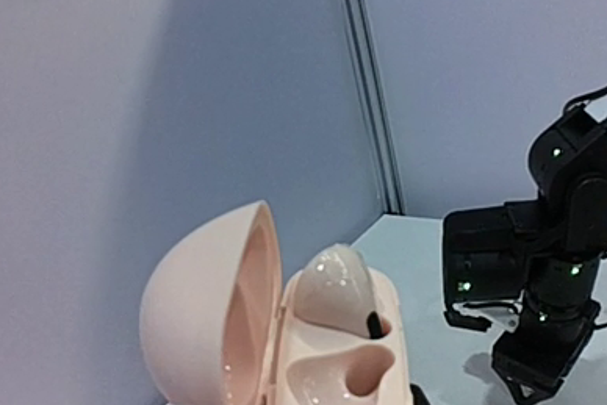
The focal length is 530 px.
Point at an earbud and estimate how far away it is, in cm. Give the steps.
Location: (334, 291)
Edge pixels: (300, 276), (374, 296)
Apparent size = sqrt((374 - 300)^2 + (296 - 276)^2) = 77 px
Actual size: about 1.3 cm
Distance = focal length * actual size / apparent size = 530 * 1.3 / 77 = 8.9 cm
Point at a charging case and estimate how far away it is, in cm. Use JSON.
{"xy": [302, 380], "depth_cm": 7.2}
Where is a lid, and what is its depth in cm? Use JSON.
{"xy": [211, 291], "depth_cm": 6.9}
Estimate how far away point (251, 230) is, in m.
0.08
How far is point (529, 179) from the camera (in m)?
0.82
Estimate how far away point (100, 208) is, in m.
0.52
